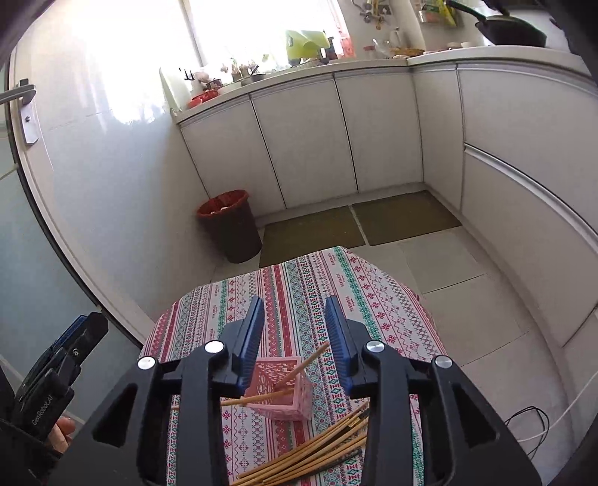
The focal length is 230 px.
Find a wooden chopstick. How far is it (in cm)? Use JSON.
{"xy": [314, 439], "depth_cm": 25.1}
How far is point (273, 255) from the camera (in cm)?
111.1
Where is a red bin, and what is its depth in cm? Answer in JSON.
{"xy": [225, 217], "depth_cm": 97.6}
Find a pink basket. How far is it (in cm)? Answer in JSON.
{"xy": [268, 372], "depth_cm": 30.0}
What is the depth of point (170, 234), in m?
0.835
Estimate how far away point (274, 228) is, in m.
1.305
